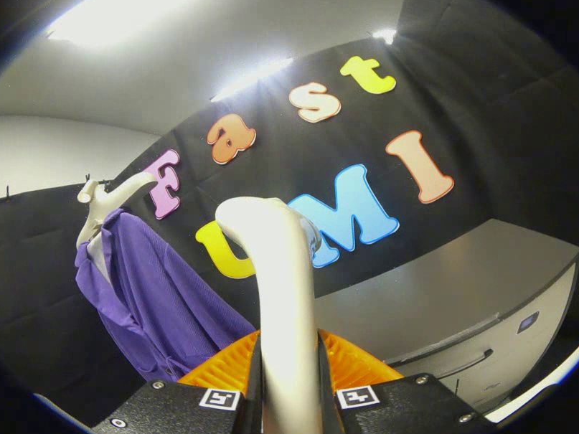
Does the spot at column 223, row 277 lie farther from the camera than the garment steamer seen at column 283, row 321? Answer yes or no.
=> Yes
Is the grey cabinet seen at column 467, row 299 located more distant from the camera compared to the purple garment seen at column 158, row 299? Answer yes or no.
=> No
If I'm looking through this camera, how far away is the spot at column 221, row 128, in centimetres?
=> Estimated at 98.4 cm.
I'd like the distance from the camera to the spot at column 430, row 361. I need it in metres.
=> 0.206 m from the camera.
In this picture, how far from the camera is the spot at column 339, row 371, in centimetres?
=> 8.0 cm, roughly.
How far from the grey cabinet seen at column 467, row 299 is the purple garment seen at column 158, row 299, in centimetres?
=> That's roughly 52.2 cm.
